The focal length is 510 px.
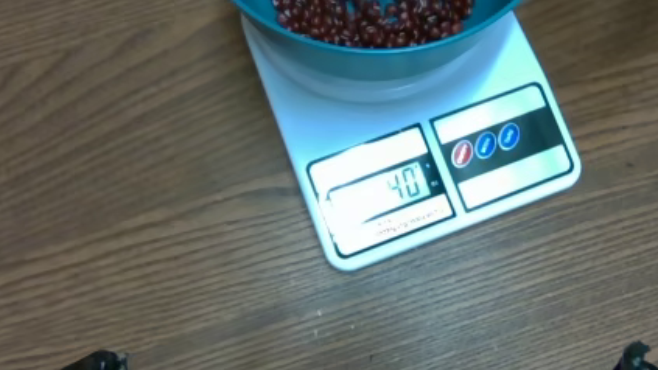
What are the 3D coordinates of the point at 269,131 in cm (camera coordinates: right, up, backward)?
(-3.5, 3.2, -30.8)

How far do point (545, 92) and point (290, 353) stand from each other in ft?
0.669

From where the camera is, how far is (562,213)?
0.923 feet

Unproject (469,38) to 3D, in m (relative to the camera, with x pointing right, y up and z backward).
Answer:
(0.059, 0.062, -0.211)

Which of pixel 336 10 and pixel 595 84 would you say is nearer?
pixel 336 10

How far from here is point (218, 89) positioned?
1.044 ft

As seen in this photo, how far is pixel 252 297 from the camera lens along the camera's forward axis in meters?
0.283

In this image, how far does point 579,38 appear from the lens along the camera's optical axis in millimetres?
309

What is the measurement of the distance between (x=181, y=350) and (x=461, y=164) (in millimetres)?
184

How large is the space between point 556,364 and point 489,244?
74 millimetres

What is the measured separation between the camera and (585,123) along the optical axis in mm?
294

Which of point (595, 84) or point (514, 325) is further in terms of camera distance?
point (595, 84)

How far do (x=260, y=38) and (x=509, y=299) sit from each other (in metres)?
0.198

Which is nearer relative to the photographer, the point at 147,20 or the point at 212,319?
the point at 212,319

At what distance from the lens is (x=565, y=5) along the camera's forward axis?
316 millimetres

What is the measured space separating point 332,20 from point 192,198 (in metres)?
0.128

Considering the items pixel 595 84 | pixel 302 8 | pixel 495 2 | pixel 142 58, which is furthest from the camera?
pixel 142 58

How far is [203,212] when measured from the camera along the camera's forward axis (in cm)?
29.8

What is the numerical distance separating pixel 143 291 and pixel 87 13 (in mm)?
183

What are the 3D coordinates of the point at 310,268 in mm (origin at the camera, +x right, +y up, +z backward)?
(-10, -47, -285)

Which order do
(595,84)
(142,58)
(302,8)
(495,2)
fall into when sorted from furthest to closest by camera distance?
(142,58), (595,84), (302,8), (495,2)

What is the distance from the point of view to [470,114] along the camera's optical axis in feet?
0.916

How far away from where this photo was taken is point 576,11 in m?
0.314
